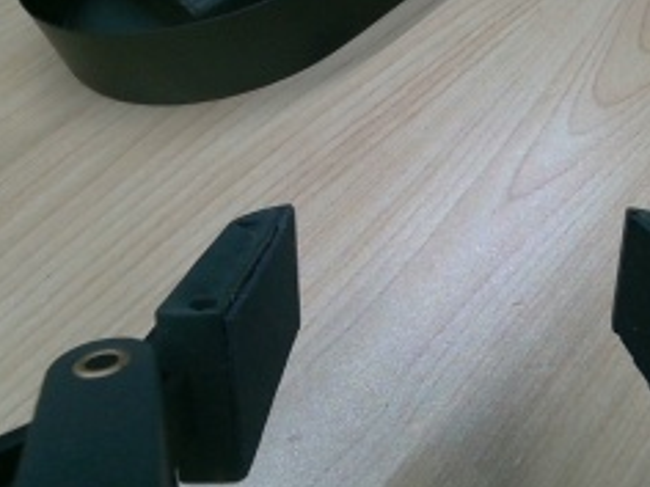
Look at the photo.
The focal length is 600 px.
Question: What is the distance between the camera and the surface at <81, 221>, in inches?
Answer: 7.9 inches

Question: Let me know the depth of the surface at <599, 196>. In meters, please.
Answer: 0.155 meters

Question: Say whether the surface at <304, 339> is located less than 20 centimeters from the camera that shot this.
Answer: Yes

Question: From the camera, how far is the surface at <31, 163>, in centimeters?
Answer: 22.5 centimeters

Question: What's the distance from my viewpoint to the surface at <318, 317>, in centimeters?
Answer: 15.7 centimeters

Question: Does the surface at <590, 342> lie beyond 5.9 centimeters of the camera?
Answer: Yes

